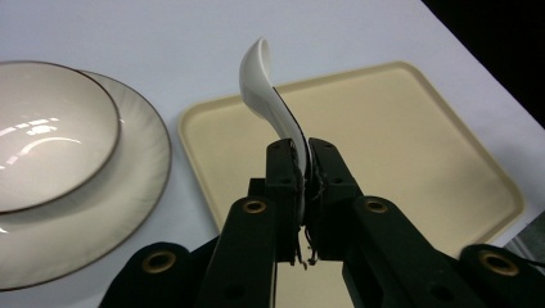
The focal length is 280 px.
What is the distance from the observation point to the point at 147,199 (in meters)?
0.221

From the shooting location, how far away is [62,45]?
0.288 m

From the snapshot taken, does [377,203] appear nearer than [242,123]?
Yes

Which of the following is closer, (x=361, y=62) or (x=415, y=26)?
(x=361, y=62)

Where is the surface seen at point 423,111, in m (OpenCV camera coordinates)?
(0.221, -0.062, 0.402)

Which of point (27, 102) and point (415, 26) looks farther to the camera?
point (415, 26)

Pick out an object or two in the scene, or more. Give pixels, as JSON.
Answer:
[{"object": "glossy white ceramic spoon", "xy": [269, 90]}]

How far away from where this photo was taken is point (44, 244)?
0.192 meters

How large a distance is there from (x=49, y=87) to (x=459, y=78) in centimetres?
56.1

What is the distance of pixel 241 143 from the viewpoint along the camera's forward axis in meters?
0.289

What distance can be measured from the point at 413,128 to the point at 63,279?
406 millimetres

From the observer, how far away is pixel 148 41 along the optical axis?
1.058 feet

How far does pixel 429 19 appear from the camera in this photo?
547 millimetres

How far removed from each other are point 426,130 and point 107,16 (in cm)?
43.1

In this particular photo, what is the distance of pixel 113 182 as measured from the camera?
22.4 centimetres

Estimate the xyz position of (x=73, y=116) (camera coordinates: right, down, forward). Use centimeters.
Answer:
(-15.7, -3.0, 22.0)

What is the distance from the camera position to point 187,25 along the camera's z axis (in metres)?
0.353

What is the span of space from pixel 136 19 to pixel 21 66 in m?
0.174
